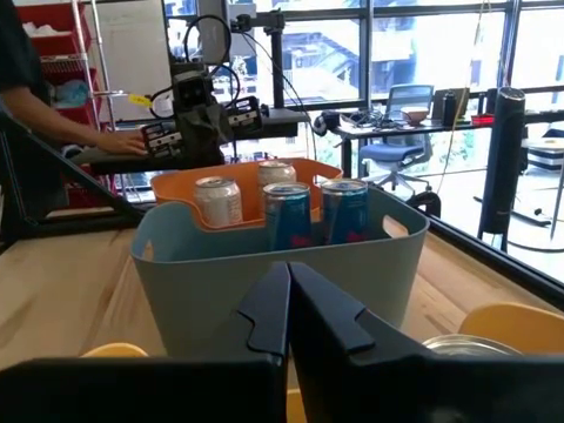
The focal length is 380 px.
<question>What distance separates the spot at <22, 168> from the spot at <127, 163>?
[A] 113 cm
[B] 78 cm
[C] 38 cm
[D] 55 cm</question>
<answer>D</answer>
<question>camera to the spot at <22, 287> distance pls
[A] 51 cm
[B] 112 cm
[C] 34 cm
[D] 75 cm</question>
<answer>A</answer>
<question>i need the depth for the spot at <22, 168>
[A] 110 cm
[B] 172 cm
[C] 45 cm
[D] 71 cm</question>
<answer>D</answer>
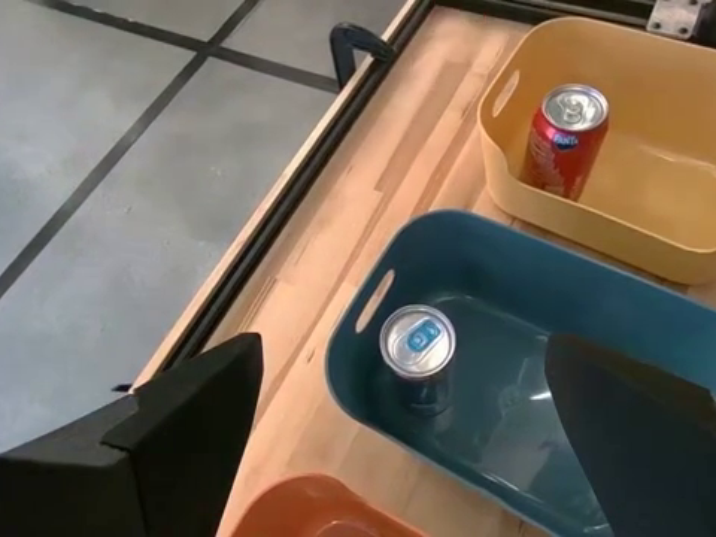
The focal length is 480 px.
<question>What distance separates the spot at <96, 87> from the spot at <46, 351>?
[A] 121 cm
[B] 199 cm
[C] 73 cm
[D] 329 cm</question>
<answer>A</answer>
<question>camera to the spot at <96, 87> distance pls
[A] 210 cm
[B] 606 cm
[C] 357 cm</question>
<answer>A</answer>
<question>i need the depth for the spot at <46, 351>
[A] 282 cm
[B] 153 cm</question>
<answer>B</answer>
